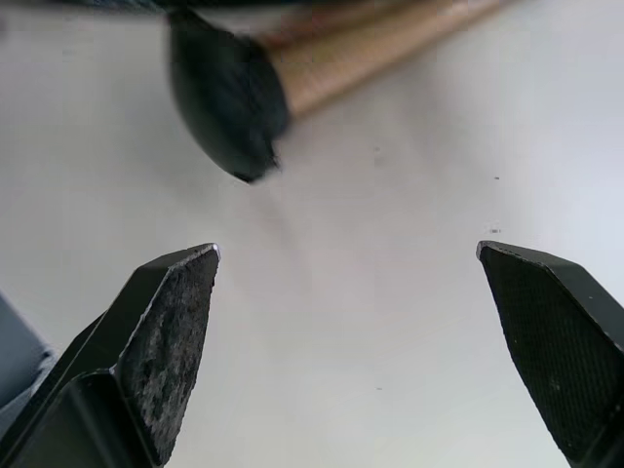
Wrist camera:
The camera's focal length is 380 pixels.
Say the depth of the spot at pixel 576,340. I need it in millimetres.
65 millimetres
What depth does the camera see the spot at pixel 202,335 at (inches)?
3.5 inches
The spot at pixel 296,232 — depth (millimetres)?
151 millimetres
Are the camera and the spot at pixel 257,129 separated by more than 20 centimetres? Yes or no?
no
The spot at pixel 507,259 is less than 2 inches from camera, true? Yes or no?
no
